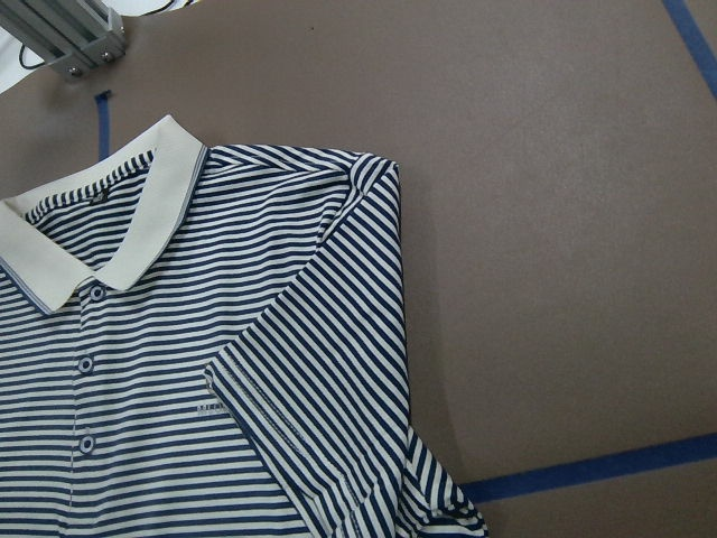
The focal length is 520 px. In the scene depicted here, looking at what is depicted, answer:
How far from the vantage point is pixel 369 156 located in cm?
31.9

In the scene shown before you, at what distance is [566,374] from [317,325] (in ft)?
0.447

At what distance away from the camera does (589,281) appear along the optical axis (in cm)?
26.6

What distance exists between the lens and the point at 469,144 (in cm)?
31.2

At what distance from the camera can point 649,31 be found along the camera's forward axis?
29.8 cm

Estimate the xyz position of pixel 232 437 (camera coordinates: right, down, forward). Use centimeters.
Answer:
(-7.3, 9.8, 29.8)

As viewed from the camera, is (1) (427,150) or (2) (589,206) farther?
(1) (427,150)

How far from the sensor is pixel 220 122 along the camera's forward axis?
14.96 inches

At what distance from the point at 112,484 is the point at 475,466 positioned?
0.706 feet

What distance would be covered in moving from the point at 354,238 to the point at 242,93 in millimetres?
157

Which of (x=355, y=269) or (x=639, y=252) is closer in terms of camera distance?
(x=639, y=252)

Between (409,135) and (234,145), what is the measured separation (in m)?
0.125

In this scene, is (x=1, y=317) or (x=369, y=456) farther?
(x=1, y=317)

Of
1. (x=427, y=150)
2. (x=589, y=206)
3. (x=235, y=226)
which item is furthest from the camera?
(x=235, y=226)

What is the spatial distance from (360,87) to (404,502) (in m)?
0.257

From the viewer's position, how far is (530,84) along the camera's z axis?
31.1 cm

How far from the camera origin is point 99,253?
368 mm

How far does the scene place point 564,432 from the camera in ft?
0.815

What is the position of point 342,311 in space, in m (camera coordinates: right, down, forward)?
(-0.010, 0.025, 0.298)

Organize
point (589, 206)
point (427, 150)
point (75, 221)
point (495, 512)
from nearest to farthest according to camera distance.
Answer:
point (495, 512)
point (589, 206)
point (427, 150)
point (75, 221)

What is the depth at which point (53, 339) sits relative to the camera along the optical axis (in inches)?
14.20

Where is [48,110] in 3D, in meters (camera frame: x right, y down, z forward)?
(-0.267, -0.135, 0.443)

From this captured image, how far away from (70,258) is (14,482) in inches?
5.99
